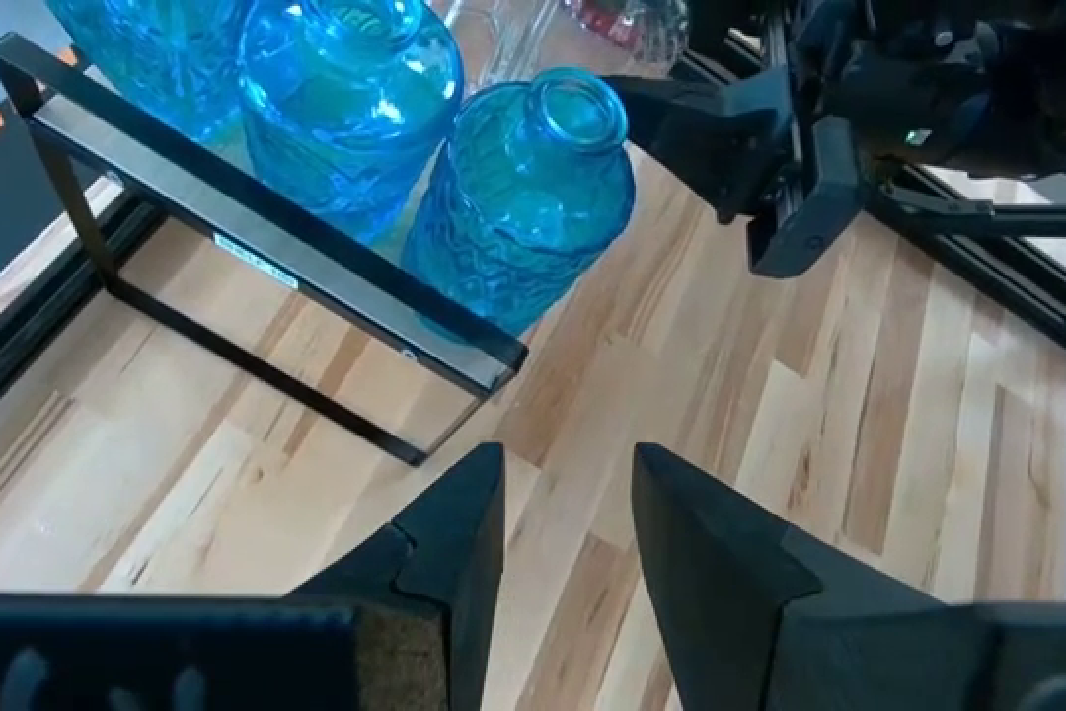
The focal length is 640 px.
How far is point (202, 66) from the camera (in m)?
0.200
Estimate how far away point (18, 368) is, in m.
0.328
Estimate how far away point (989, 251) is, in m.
0.616
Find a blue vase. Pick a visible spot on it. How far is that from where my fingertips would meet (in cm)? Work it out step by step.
Where the fingertips would meet: pixel (578, 473), depth ≈ 11.0 cm
Blue vase: pixel (526, 208), depth ≈ 18.4 cm
Ahead = object depth - fingertip depth = 18.4 - 11.0 = 7.4 cm
Right of the fingertips ≈ -0.8 cm
Down from the fingertips ≈ -6.3 cm
Total distance = sqrt(ahead^2 + right^2 + down^2) = sqrt(7.4^2 + (-0.8)^2 + (-6.3)^2) = 9.8 cm
